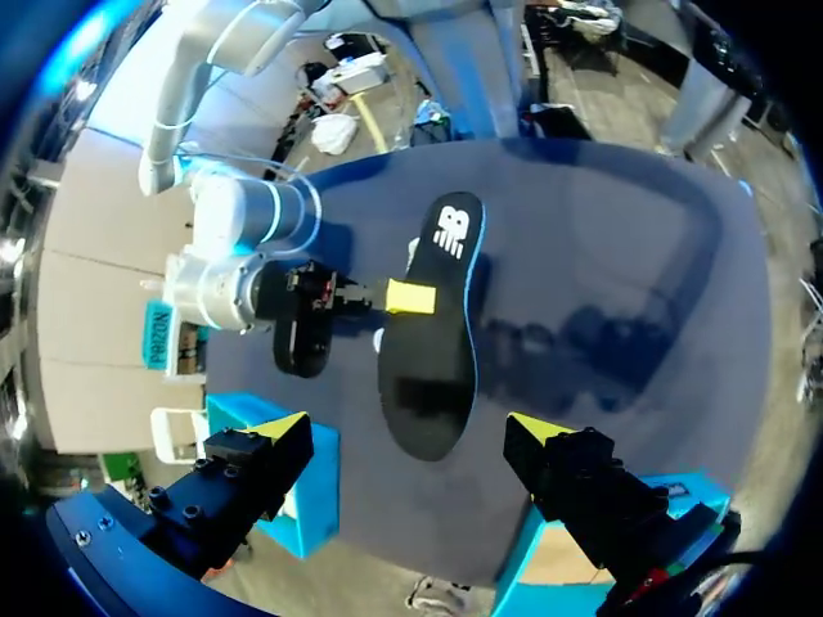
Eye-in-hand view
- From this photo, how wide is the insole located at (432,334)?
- I'd estimate 7.5 cm.
